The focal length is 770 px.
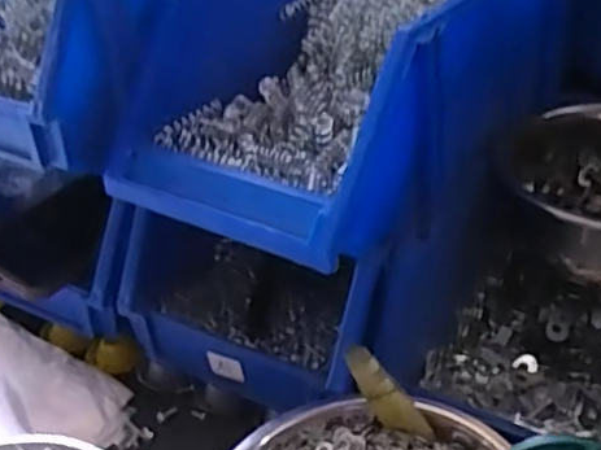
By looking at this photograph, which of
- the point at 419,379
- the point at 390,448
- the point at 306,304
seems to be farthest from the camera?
the point at 306,304

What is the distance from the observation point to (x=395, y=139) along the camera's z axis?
1.504ft

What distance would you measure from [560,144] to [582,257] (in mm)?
124

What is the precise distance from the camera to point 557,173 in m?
0.609

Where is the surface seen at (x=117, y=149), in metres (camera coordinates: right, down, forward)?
(-0.123, -0.050, 0.541)

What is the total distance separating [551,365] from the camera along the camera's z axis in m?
0.561

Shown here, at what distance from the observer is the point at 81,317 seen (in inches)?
23.91

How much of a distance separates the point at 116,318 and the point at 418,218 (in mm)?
256

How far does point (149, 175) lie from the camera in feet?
1.736

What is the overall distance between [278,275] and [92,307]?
0.143 m

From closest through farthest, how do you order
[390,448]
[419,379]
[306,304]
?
[390,448], [419,379], [306,304]

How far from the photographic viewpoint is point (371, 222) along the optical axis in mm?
470

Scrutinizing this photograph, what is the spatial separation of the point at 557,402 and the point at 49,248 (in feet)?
1.297

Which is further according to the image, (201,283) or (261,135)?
(201,283)

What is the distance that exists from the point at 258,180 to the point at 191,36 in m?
0.132

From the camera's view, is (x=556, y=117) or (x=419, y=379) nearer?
(x=419, y=379)

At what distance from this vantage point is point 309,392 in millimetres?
502

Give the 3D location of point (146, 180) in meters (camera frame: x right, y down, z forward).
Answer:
(-0.102, -0.029, 0.529)

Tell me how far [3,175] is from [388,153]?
1.210 ft

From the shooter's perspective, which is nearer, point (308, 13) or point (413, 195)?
point (413, 195)

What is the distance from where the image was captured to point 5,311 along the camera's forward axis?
27.68 inches

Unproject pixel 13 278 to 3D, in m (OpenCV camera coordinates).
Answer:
(-0.216, 0.042, 0.606)

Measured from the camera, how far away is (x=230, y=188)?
0.504m
